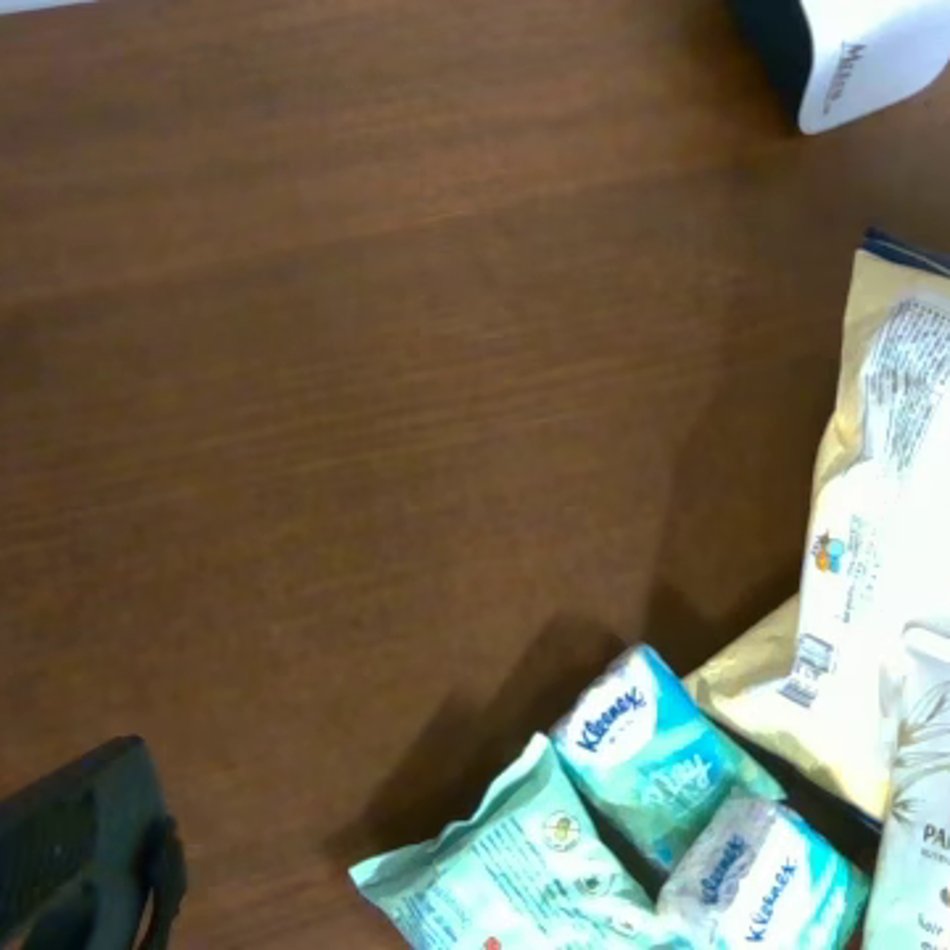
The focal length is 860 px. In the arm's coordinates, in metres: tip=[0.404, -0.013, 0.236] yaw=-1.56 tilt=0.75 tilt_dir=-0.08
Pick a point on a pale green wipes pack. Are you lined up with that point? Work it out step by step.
Pale green wipes pack: pixel (515, 882)
Where the gripper would land if lowered straight down: (539, 750)
Gap right in the image: about -0.007 m
Gap up in the image: about -0.043 m
Image right, in the arm's axes = (cos(yaw), sin(yaw)) = (cos(-1.56), sin(-1.56)) = (0.011, -1.000)
Image up, in the arm's axes = (-sin(yaw), cos(yaw)) = (1.000, 0.011)
Move = gap right * image right + gap up * image up = -0.007 * (0.011, -1.000) + (-0.043) * (1.000, 0.011) = (-0.043, 0.007) m
Target = tip + move = (0.404, -0.013) + (-0.043, 0.007) = (0.361, -0.006) m
Length of the move = sqrt((-0.043)^2 + 0.007^2) = 0.044 m
Lined up (within 0.02 m)? 0.044 >= 0.02, so no
